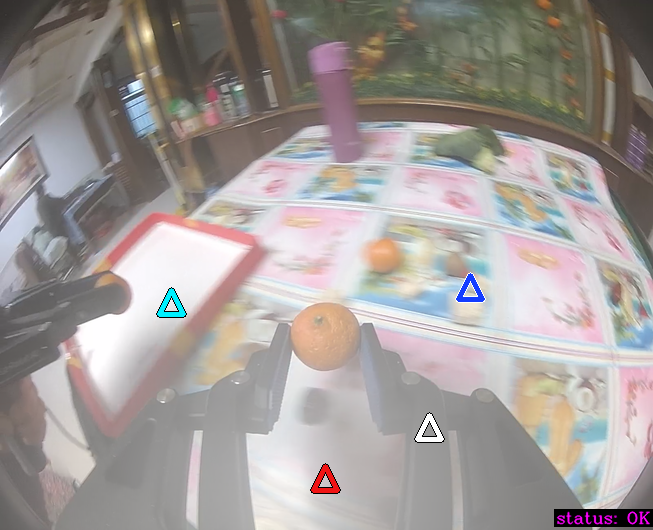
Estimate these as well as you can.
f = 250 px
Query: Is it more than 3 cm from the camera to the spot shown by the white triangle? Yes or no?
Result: Yes.
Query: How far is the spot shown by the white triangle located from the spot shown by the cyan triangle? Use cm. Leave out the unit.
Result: 27.8
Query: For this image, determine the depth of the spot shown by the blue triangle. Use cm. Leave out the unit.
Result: 18.2
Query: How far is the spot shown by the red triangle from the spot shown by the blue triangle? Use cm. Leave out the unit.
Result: 17.9
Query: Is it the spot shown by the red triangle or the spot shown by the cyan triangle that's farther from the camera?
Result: spot shown by the cyan triangle
